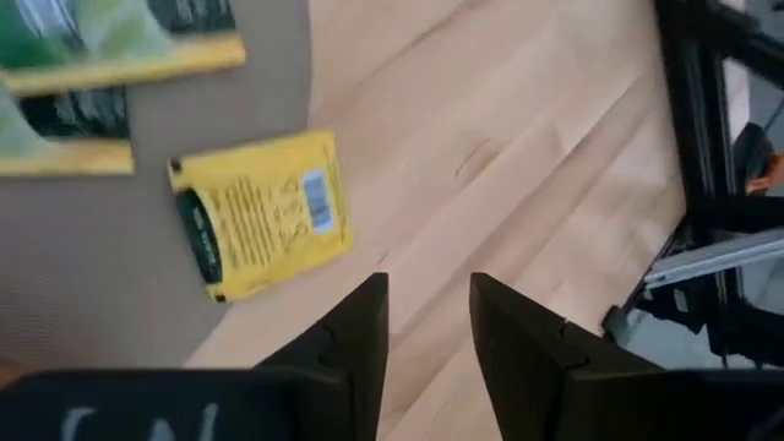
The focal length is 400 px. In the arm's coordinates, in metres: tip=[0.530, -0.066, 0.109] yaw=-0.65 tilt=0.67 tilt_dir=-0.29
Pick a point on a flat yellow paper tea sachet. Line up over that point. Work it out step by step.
Flat yellow paper tea sachet: at (261, 213)
Spot straight below the gripper: (292, 242)
Error right in the picture ~ -0.014 m
Error up in the picture ~ 0.014 m
Picture right, in the arm's axes = (cos(yaw), sin(yaw)) = (cos(-0.65), sin(-0.65)) = (0.796, -0.605)
Picture up, in the arm's axes = (-sin(yaw), cos(yaw)) = (0.605, 0.796)
Move = error right * picture right + error up * picture up = -0.014 * (0.796, -0.605) + 0.014 * (0.605, 0.796) = (-0.003, 0.020) m
New position = tip + move = (0.530, -0.066) + (-0.003, 0.020) = (0.527, -0.046) m
Length of the move = sqrt((-0.003)**2 + 0.020**2) = 0.02022 m
Already lined up (within 0.02 m)? 0.02022 >= 0.02, so no
